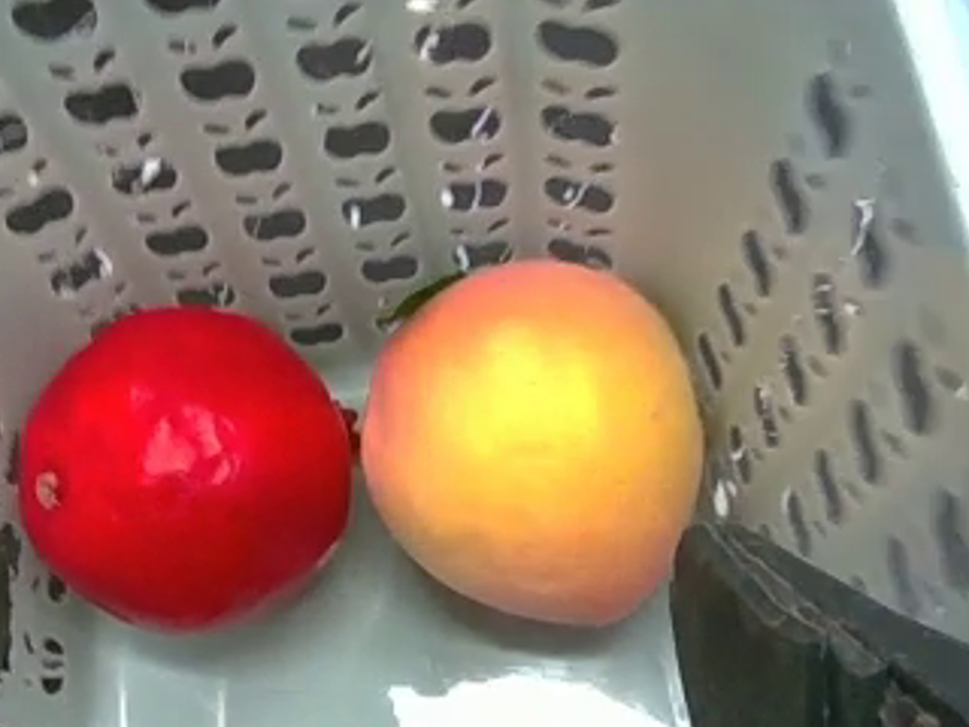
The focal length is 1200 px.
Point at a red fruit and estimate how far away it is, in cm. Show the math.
Location: (183, 452)
Endpoints: (72, 360), (299, 587)
Size in the image = sqrt((299 - 72)**2 + (587 - 360)**2) = 321 px
True size ~ 7.0 cm
Distance = focal length * true size / size in the image = 1200 * 7.0 / 321 = 26.2 cm
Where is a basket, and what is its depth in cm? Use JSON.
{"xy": [286, 19], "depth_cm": 21.0}
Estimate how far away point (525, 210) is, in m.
0.262
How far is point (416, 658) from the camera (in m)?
0.296
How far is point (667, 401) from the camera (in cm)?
24.6
